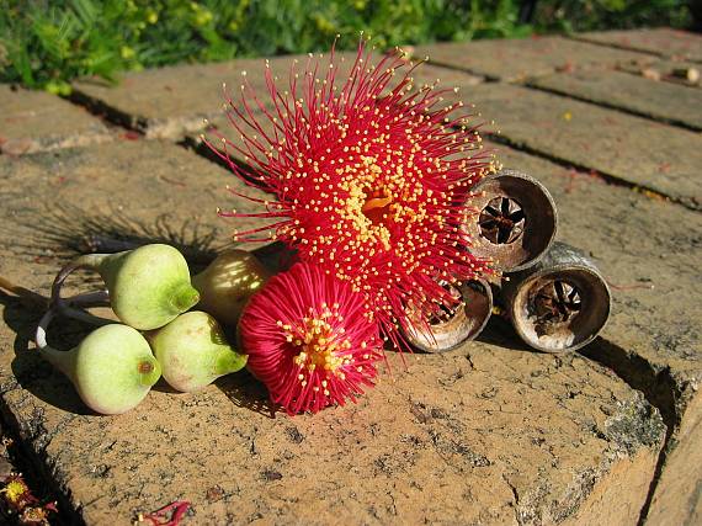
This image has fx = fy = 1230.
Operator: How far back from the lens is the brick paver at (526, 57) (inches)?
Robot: 19.7 inches or so.
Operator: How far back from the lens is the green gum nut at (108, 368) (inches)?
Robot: 8.4 inches or so.
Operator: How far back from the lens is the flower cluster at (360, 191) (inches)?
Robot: 9.0 inches or so.
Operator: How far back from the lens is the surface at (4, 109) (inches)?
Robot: 13.5 inches or so.
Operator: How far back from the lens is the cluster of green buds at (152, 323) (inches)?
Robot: 8.7 inches or so.
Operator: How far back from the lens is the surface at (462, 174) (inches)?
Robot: 9.3 inches or so.
